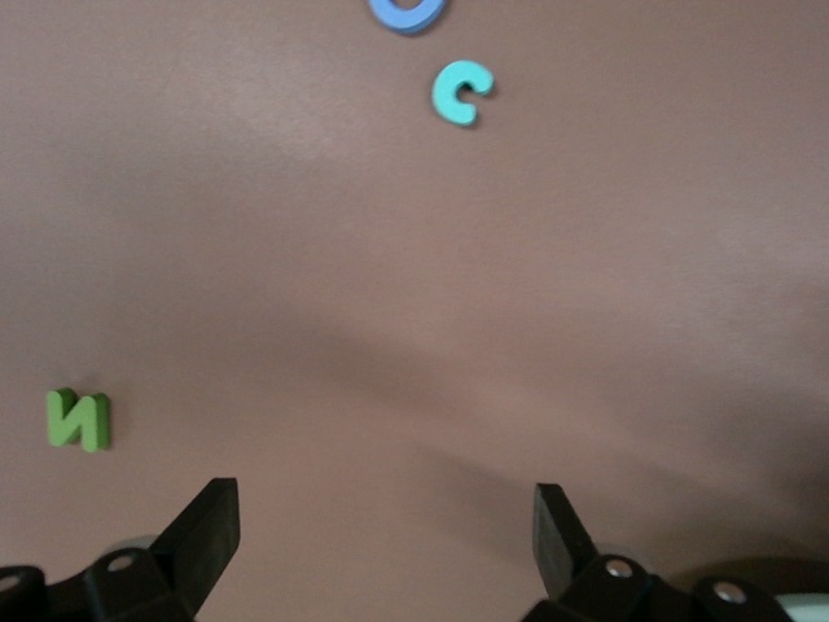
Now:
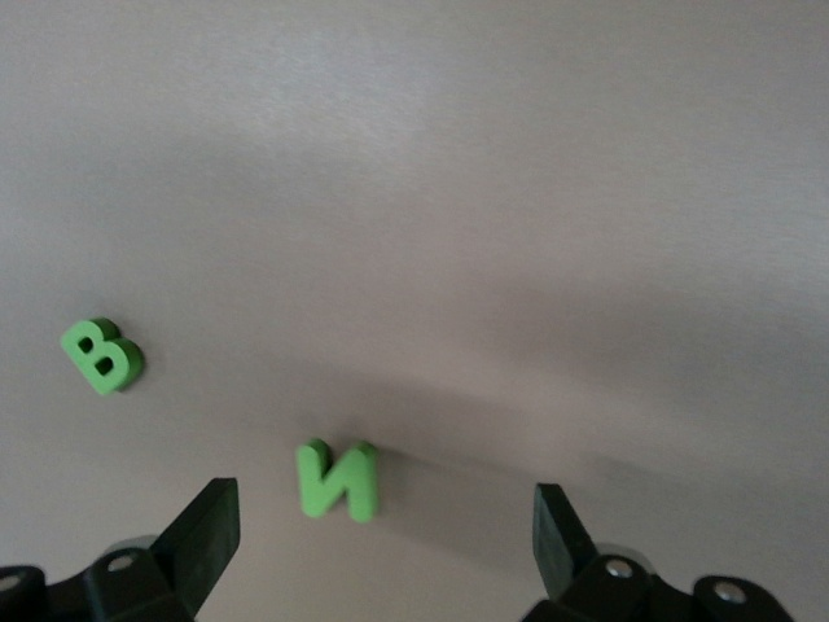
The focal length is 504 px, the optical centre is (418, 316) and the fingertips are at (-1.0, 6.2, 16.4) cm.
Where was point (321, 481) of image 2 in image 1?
[63, 419]
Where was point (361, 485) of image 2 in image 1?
[90, 423]
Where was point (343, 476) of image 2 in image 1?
[78, 415]
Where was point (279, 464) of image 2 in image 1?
[36, 405]
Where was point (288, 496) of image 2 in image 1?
[42, 431]
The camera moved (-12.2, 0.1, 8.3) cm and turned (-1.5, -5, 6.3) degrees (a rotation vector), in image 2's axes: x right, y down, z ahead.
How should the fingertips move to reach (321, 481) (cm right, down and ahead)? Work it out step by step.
Same point in image 1: (63, 419)
Lens distortion: small
With the camera's turn undone = (63, 419) rotated by (1.5, 5, -6.3) degrees = (138, 434)
Shift in x = 138 - 321 = -183 px
Pixels from centre = 138 - 418 = -280 px
Depth = (focal length · move right - pixels from centre · move ahead) / shift = (504 · (-12.2) - (-280) · 8.3) / (-183) = (-6148.8 - (-2324)) / (-183) = -3824.8 / (-183) = 20.9 cm
Right of the camera = (x - centre x) · depth / focal length = (321 - 418) · 20.9 / 504 = -4.0 cm
Down from the camera = (y - centre y) · depth / focal length = (481 - 316) · 20.9 / 504 = 6.8 cm
Offset = (right, down, depth) - fingertips = (-4.0, 6.8, 20.9) - (-1.0, 6.2, 16.4) = (-3.0, 0.6, 4.5) cm
Is that point where the fingertips would close? no
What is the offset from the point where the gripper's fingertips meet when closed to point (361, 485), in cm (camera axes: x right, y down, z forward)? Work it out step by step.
Same point in image 1: (90, 423)
Lens distortion: small
With the camera's turn undone = (90, 423) rotated by (1.5, 5, -6.3) degrees = (163, 435)
Shift in x = 163 - 361 = -198 px
Pixels from centre = 163 - 418 = -255 px
Depth = (focal length · move right - pixels from centre · move ahead) / shift = (504 · (-12.2) - (-255) · 8.3) / (-198) = (-6148.8 - (-2116.5)) / (-198) = -4032.3 / (-198) = 20.4 cm
Right of the camera = (x - centre x) · depth / focal length = (361 - 418) · 20.4 / 504 = -2.3 cm
Down from the camera = (y - centre y) · depth / focal length = (485 - 316) · 20.4 / 504 = 6.8 cm
Offset = (right, down, depth) - fingertips = (-2.3, 6.8, 20.4) - (-1.0, 6.2, 16.4) = (-1.3, 0.6, 4.0) cm
Is that point where the fingertips would close? no
